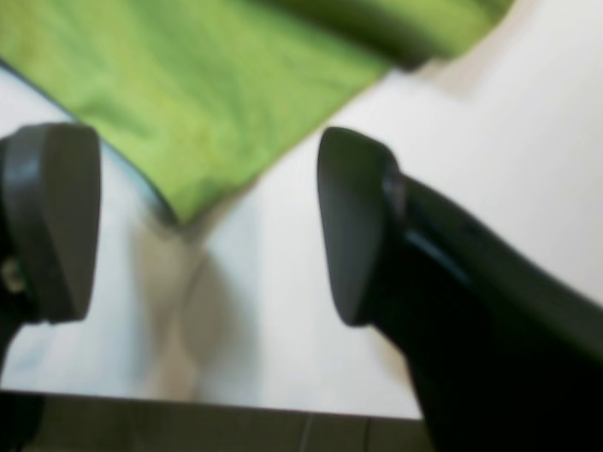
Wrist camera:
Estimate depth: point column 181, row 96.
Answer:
Approx. 125 mm.
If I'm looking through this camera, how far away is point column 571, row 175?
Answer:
Approx. 172 mm.
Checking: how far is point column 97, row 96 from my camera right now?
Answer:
Approx. 118 mm.
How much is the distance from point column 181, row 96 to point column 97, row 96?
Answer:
Approx. 23 mm.
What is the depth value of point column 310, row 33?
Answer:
Approx. 137 mm.
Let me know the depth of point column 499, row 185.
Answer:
Approx. 164 mm.
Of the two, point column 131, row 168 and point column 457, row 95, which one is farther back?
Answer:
Point column 457, row 95.
